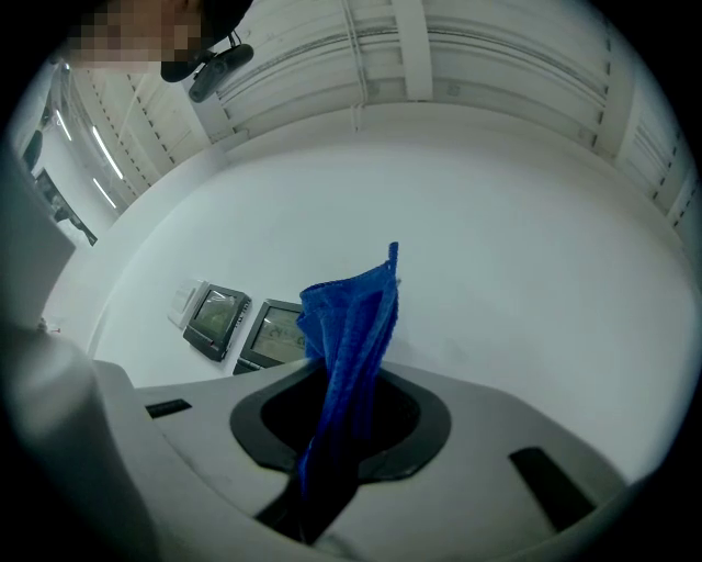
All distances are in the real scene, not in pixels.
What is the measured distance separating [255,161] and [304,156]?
433 millimetres

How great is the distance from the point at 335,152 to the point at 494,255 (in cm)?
56.0

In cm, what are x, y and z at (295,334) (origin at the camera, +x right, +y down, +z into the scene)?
(-5.1, 4.9, 14.2)

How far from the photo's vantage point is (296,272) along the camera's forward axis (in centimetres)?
19.7

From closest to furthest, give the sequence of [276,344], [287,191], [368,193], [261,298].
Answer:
[276,344]
[261,298]
[368,193]
[287,191]

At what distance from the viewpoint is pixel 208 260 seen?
26.0cm

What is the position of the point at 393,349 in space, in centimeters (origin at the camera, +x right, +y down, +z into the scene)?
(3.4, 5.6, 12.5)

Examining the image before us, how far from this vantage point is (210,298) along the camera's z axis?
19.1cm

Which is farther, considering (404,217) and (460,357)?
(404,217)

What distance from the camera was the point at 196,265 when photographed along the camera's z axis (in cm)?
26.3

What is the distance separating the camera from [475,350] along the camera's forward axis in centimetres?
10.9

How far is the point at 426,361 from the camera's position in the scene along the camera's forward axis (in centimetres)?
11.4

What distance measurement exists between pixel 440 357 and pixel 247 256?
286 mm

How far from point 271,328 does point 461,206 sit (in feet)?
0.953

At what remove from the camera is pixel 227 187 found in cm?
53.7

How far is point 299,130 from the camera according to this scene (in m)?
0.741

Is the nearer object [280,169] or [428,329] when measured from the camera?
[428,329]
